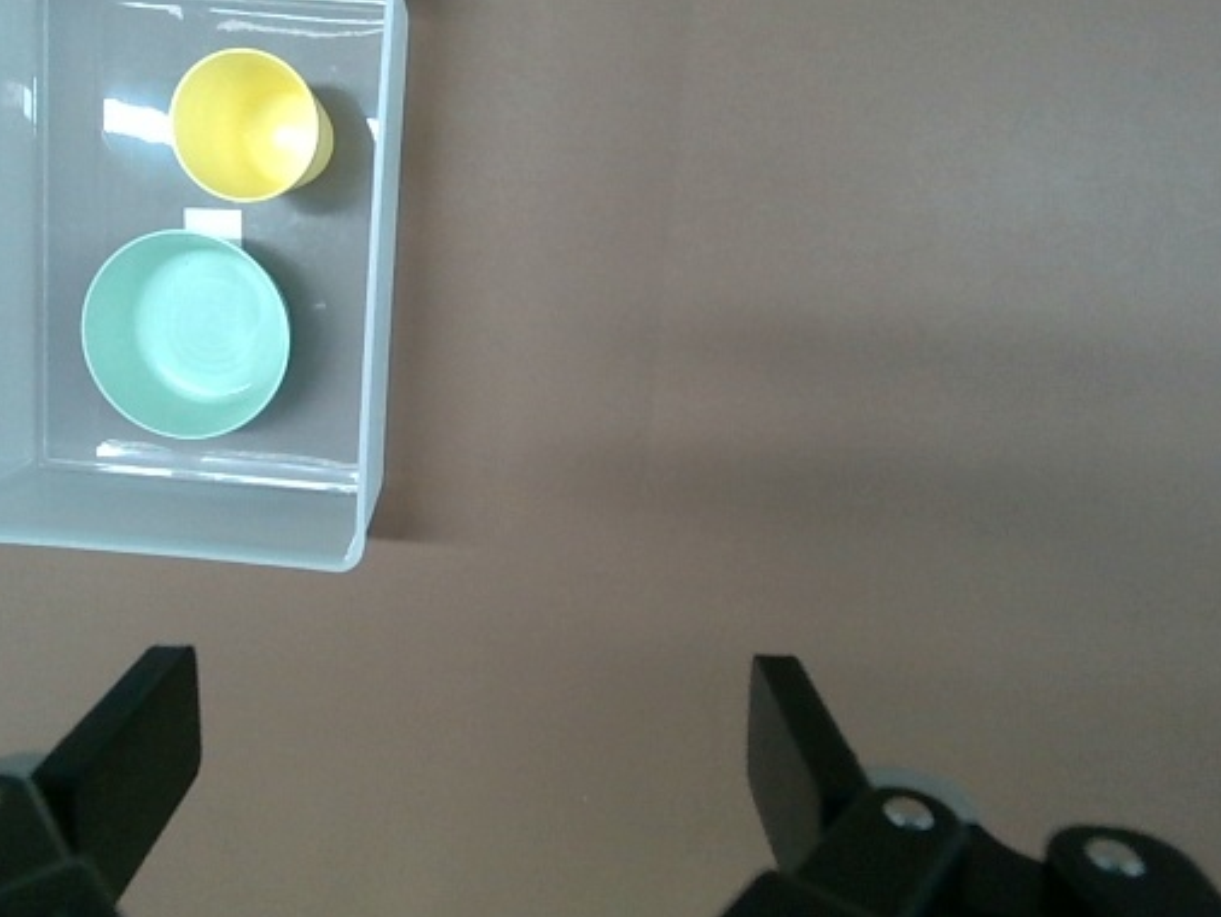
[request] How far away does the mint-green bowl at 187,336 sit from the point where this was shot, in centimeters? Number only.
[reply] 57.5
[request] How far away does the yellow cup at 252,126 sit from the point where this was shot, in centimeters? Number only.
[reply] 55.2
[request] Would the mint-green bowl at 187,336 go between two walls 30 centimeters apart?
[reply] yep
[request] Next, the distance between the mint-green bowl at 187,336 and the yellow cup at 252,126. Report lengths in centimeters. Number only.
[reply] 13.5
